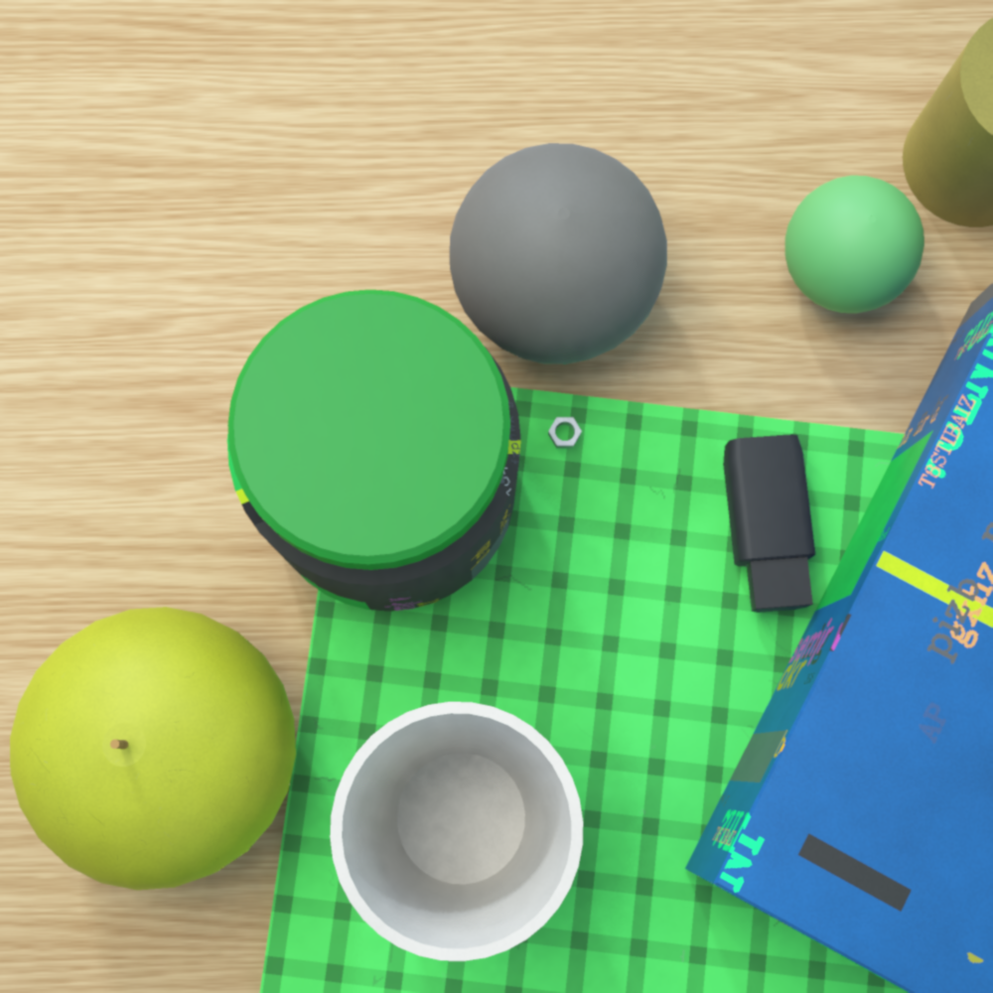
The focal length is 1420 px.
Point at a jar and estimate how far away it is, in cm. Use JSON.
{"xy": [375, 448], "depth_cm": 38.5}
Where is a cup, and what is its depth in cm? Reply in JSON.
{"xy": [456, 831], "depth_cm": 45.6}
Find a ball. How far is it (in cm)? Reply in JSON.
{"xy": [854, 244], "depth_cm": 45.4}
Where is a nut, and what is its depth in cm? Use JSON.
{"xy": [569, 423], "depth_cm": 48.1}
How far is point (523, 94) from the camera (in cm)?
50.9
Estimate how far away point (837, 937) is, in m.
0.397
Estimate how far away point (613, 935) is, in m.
0.454
